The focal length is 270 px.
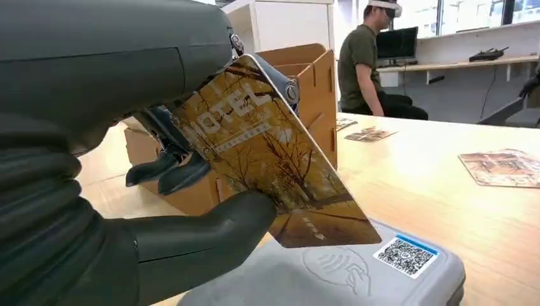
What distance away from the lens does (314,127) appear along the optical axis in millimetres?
274

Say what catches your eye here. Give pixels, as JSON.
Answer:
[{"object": "golden hotel card", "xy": [273, 163]}, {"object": "grey card sensor", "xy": [356, 274]}]

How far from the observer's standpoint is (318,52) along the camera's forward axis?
274 millimetres
